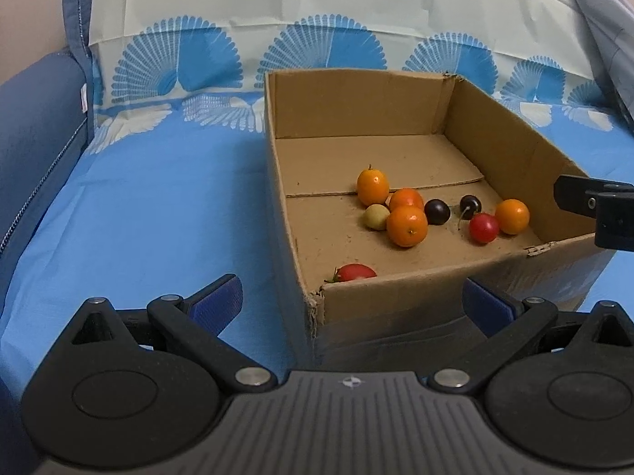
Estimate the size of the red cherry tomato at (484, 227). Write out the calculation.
True size ≈ 3.3 cm
Edge pixels: (484, 212), (484, 244)
Apparent size = 244 − 212 = 32 px
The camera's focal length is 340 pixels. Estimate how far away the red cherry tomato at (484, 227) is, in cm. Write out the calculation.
Distance = focal length × true size ÷ apparent size = 340 × 3.3 ÷ 32 = 35.1 cm
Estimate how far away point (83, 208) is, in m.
0.353
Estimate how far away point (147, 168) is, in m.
0.433
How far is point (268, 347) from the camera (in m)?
0.259
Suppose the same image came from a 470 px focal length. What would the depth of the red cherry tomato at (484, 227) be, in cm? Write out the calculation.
Distance = focal length × true size ÷ apparent size = 470 × 3.3 ÷ 32 = 48.5 cm
